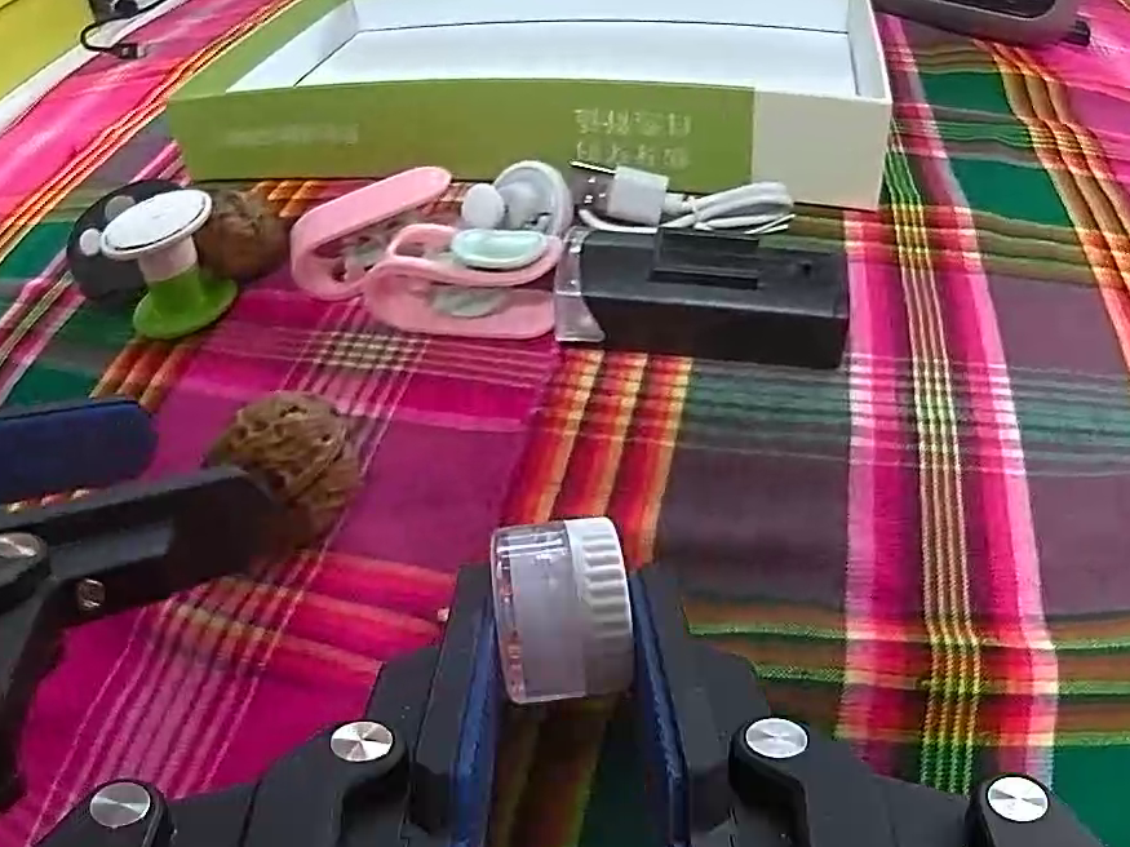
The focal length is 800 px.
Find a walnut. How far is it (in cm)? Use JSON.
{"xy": [286, 439], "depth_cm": 14.1}
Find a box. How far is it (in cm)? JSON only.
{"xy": [572, 43], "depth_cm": 31.5}
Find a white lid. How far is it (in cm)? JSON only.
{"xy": [156, 224], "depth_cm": 19.2}
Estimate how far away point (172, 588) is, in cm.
10.7
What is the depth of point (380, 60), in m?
0.33
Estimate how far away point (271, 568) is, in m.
0.15
